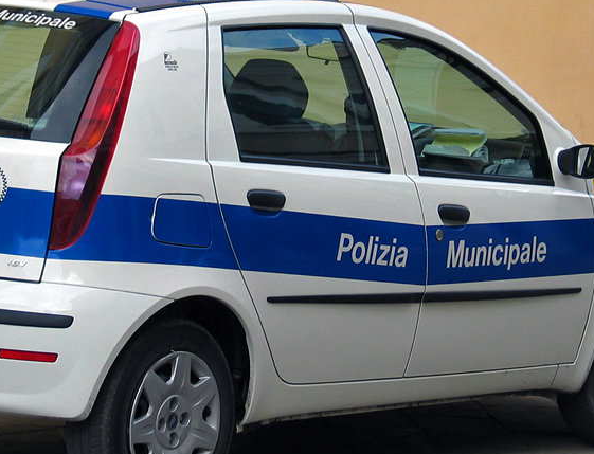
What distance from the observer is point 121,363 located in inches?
179

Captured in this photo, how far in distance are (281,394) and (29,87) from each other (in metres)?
1.28

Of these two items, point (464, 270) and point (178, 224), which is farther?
point (464, 270)

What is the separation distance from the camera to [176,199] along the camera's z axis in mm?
4652

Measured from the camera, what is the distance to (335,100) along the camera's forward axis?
17.3 feet

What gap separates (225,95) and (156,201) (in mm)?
490

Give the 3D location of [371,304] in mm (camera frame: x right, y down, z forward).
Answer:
(244, 254, 5254)

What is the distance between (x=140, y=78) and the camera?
462 centimetres

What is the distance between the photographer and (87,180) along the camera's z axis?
4.42 metres

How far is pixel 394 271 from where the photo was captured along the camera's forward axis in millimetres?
5302

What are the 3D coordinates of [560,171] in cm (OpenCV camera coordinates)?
(98, -21, 596)

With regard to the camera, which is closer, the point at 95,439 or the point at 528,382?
the point at 95,439

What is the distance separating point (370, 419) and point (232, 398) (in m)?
1.85

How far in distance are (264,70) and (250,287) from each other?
730mm

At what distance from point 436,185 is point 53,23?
1.49 metres

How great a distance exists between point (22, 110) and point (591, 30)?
705 centimetres

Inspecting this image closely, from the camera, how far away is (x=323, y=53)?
5326 millimetres

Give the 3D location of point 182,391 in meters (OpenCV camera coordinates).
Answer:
(-0.34, 0.49, 4.77)

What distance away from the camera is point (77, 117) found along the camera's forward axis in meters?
4.51

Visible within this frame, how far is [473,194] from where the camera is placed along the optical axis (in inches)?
220

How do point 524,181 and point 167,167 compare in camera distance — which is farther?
point 524,181
